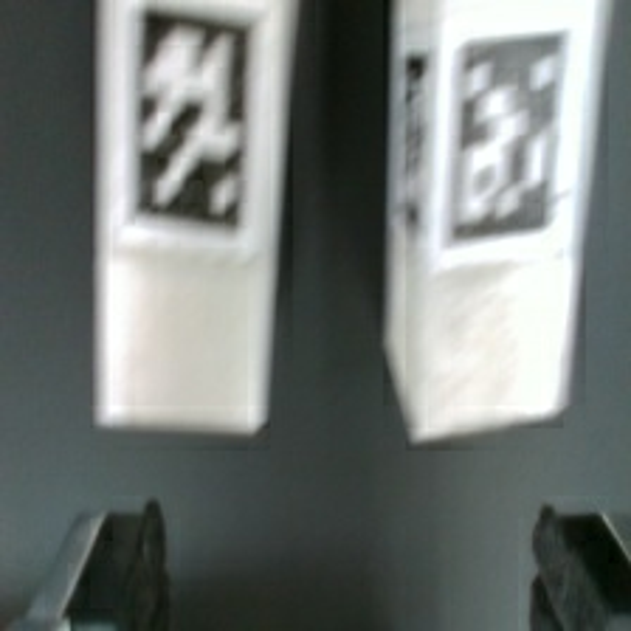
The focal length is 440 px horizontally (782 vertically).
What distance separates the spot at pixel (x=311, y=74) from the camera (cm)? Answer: 10.7 cm
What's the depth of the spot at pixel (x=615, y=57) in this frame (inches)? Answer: 4.4 in
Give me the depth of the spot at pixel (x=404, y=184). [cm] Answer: 9.7 cm
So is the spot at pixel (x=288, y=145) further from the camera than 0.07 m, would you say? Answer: yep
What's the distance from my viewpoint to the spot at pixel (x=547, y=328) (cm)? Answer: 8.4 cm
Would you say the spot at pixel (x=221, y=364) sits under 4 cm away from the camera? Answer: nope
